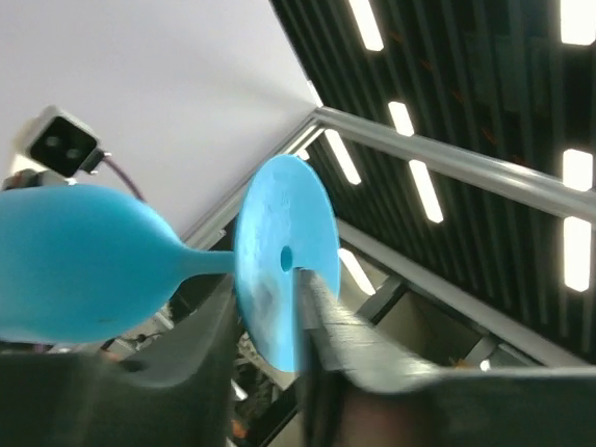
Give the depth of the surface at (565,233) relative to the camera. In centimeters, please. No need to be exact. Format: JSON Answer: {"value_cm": 249}
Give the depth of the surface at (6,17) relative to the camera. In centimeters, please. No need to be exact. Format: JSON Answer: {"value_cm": 53}
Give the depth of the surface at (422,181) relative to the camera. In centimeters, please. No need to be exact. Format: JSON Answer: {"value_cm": 317}
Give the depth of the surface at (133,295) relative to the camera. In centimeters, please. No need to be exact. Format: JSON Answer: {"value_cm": 14}
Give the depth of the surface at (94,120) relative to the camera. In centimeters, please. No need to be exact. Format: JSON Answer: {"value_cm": 65}
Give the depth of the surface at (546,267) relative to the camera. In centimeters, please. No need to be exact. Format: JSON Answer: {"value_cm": 291}
